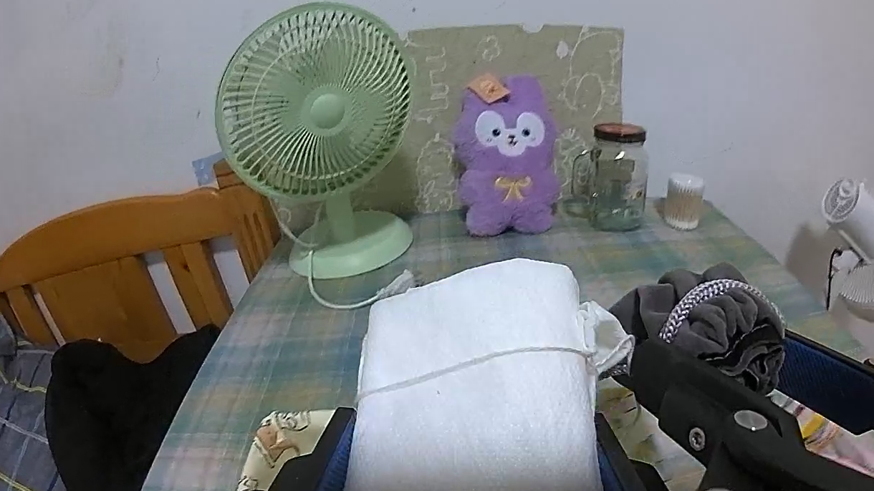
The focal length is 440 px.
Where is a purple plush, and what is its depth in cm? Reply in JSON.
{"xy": [503, 140], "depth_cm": 54.3}
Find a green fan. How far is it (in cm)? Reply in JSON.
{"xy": [311, 112], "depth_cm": 38.1}
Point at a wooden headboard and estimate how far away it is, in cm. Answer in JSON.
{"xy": [101, 247], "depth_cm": 62.0}
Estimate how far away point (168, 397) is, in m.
0.67
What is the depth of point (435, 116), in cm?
60.1
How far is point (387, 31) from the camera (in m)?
0.39
